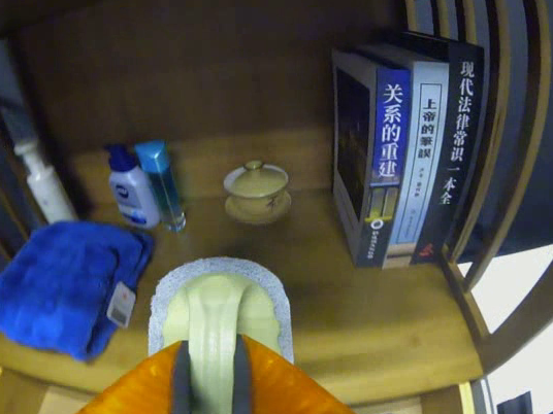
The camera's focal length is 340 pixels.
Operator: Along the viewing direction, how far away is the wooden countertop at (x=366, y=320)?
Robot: Its depth is about 315 millimeters.
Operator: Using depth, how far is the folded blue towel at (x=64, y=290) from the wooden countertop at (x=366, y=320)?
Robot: Around 307 millimeters, point to point.
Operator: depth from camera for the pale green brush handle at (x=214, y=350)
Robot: Estimated at 118 millimeters.
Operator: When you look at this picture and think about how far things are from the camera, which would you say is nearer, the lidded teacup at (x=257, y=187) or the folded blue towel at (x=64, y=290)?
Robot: The folded blue towel, I think.
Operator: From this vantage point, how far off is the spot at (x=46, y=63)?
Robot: 378 millimeters.
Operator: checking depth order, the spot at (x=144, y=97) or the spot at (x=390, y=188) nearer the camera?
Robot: the spot at (x=390, y=188)
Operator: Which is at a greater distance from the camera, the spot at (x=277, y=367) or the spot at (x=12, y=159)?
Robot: I think the spot at (x=12, y=159).
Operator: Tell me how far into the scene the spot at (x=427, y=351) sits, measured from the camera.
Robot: Looks like 274 millimeters.
